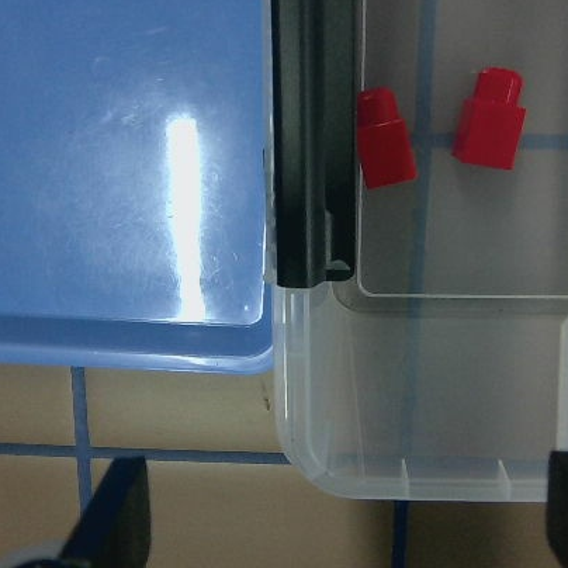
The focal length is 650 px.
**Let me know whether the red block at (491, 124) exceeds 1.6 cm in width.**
Yes

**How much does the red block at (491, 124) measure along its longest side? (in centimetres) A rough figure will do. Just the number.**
6

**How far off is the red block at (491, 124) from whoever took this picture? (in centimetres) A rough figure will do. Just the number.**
38

